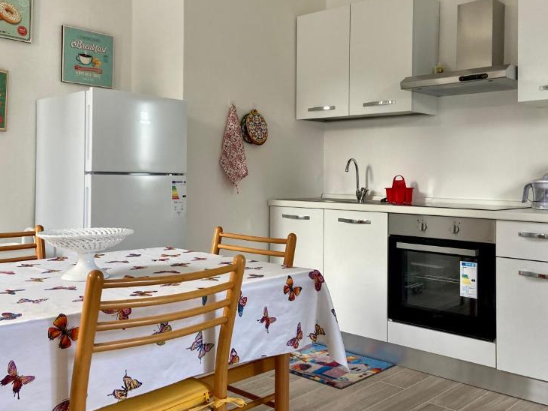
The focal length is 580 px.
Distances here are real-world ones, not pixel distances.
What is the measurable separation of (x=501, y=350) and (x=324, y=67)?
221 cm

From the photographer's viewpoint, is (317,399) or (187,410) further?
(317,399)

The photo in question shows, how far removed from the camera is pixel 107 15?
356cm

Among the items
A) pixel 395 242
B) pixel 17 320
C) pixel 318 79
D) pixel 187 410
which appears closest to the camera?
pixel 17 320

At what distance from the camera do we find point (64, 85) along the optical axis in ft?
11.0

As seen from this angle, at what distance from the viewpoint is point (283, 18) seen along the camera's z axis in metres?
4.16

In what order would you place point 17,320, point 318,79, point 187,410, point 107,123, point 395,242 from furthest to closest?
point 318,79 > point 395,242 > point 107,123 > point 187,410 > point 17,320

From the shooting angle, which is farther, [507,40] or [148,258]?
[507,40]

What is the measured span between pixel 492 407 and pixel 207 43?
2585 millimetres

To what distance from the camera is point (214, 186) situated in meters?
3.70

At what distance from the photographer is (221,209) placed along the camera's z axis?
3753mm

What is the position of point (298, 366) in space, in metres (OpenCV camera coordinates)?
(0.14, 0.93, 3.42)

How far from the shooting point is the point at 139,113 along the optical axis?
3.03 meters

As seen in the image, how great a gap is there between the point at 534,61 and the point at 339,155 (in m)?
1.71

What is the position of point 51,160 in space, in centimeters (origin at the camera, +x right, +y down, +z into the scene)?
(-117, -24, 309)

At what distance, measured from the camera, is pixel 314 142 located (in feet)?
14.7

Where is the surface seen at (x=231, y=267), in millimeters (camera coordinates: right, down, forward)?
(-111, 161, 1541)

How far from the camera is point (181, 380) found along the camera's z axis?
161cm

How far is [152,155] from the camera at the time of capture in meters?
3.09

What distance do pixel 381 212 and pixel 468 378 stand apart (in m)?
1.02

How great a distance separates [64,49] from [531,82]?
103 inches

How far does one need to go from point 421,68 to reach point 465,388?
194 centimetres

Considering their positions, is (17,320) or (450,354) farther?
(450,354)
